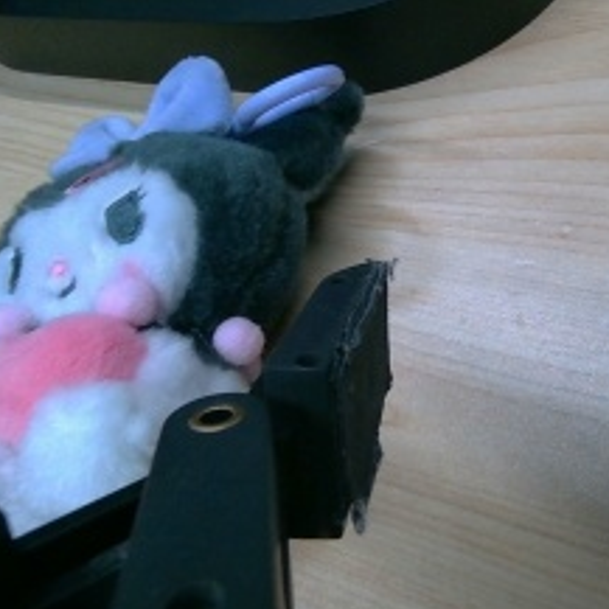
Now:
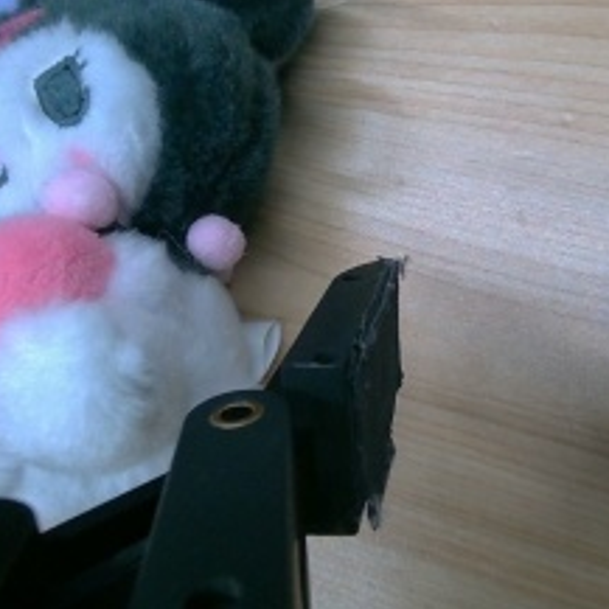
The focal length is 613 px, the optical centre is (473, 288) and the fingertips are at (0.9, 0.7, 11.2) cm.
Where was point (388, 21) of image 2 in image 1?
[412, 155]
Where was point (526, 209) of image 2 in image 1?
[524, 312]
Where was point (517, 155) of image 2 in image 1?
[519, 264]
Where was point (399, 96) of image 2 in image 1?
[417, 217]
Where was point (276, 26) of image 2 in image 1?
[307, 162]
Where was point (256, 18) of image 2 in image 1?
[291, 156]
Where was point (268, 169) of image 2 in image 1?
[290, 279]
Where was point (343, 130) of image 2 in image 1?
[366, 247]
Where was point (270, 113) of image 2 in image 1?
[295, 232]
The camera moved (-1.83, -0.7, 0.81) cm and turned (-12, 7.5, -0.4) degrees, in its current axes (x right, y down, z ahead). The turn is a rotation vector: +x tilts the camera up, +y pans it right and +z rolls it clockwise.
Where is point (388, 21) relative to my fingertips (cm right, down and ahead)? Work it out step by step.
Match in image 1: (412, 155)
Lens distortion: small
With the camera's turn undone = (412, 155) rotated by (12, -7.5, 0.4) degrees = (323, 6)
Parallax in x = 323 − 388 = -65 px
Pixels from centre = 323 − 473 = -150 px
Depth = (focal length × move right − pixels from centre × move ahead) / parallax = (613 × (-1.83) − (-150) × 0.81) / (-65) = (-1121.79 − (-121.5)) / (-65) = -1000.29 / (-65) = 15.4 cm
Right of the camera = (x − centre x) × depth / focal length = (388 − 473) × 15.4 / 613 = -2.1 cm
Down from the camera = (y − centre y) × depth / focal length = (21 − 288) × 15.4 / 613 = -6.7 cm
Offset = (right, down, depth) − fingertips = (-2.1, -6.7, 15.4) − (0.9, 0.7, 11.2) = (-3.0, -7.4, 4.2) cm
Is that point where the fingertips would close? no
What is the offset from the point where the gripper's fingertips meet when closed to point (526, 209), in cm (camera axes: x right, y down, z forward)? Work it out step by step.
Match in image 1: (524, 312)
Lens distortion: small
With the camera's turn undone = (524, 312) rotated by (12, -7.5, 0.4) degrees = (444, 183)
Parallax in x = 444 − 526 = -82 px
Pixels from centre = 444 − 473 = -29 px
Depth = (focal length × move right − pixels from centre × move ahead) / parallax = (613 × (-1.83) − (-29) × 0.81) / (-82) = (-1121.79 − (-23.49)) / (-82) = -1098.3 / (-82) = 13.4 cm
Right of the camera = (x − centre x) × depth / focal length = (526 − 473) × 13.4 / 613 = 1.2 cm
Down from the camera = (y − centre y) × depth / focal length = (209 − 288) × 13.4 / 613 = -1.7 cm
Offset = (right, down, depth) − fingertips = (1.2, -1.7, 13.4) − (0.9, 0.7, 11.2) = (0.3, -2.4, 2.2) cm
Is that point where the fingertips would close? no
